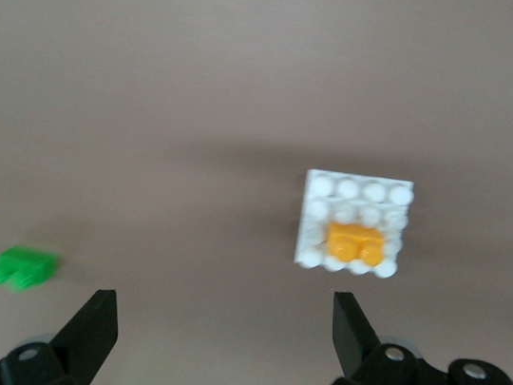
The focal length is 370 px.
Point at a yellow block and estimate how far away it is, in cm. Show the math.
Location: (351, 241)
Edges: (327, 239), (382, 247)
Apparent size = √((382 - 327)² + (247 - 239)²) = 56 px
Physical size ≈ 6.4 cm
Distance = focal length × physical size / apparent size = 370 × 6.4 / 56 = 42.3 cm
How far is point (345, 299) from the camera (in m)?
0.139
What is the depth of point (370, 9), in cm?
41.6
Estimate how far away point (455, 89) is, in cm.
42.9
